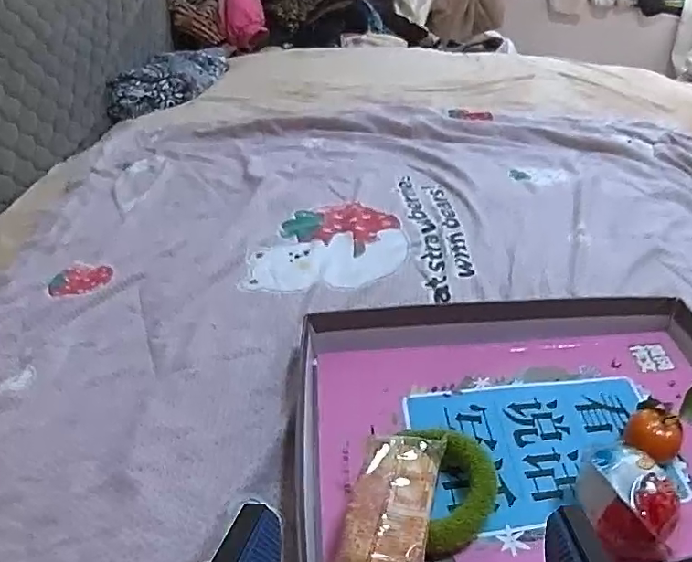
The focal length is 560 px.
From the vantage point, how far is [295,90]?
112.8 cm

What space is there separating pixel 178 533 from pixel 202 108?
0.95m

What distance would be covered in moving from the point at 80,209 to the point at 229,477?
464 millimetres

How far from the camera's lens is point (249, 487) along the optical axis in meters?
0.30

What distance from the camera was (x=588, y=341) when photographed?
40.3 cm

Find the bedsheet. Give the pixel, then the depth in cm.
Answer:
(208,311), 45.6 cm

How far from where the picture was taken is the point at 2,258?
0.57 meters

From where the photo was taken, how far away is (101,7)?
43.36 inches

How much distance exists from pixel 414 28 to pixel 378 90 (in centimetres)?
115.0

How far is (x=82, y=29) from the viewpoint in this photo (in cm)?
102.5

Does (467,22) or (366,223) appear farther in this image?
(467,22)

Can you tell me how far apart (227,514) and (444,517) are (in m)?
0.12

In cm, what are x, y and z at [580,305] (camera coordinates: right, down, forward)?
(17.9, 1.6, 40.8)

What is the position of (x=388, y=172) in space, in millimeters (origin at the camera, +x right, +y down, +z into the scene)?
(50, -133, 678)

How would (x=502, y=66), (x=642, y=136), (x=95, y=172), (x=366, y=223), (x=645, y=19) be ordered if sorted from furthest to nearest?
(x=645, y=19) → (x=502, y=66) → (x=642, y=136) → (x=95, y=172) → (x=366, y=223)

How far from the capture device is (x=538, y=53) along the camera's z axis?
99.06 inches

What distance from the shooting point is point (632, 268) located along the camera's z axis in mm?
492
